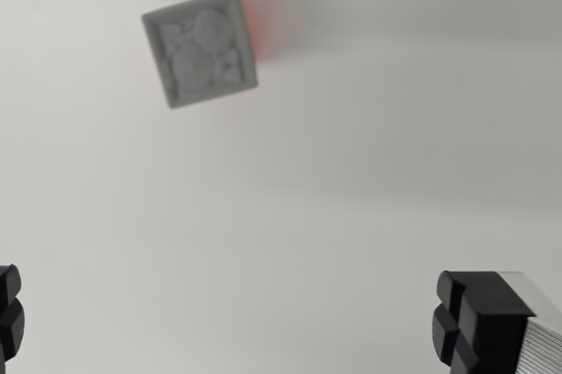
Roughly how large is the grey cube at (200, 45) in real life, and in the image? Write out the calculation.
Real size ≈ 5.5 cm
Edges: (189, 1), (214, 97)
Apparent size = √((214 - 189)² + (97 - 1)²) = 99 px
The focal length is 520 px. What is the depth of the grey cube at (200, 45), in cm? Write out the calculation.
Distance = focal length × real size / apparent size = 520 × 5.5 / 99 = 28.9 cm
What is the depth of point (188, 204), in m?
0.436
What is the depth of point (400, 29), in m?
0.391
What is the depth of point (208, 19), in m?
0.291
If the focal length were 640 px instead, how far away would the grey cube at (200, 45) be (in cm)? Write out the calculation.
Distance = focal length × real size / apparent size = 640 × 5.5 / 99 = 35.6 cm
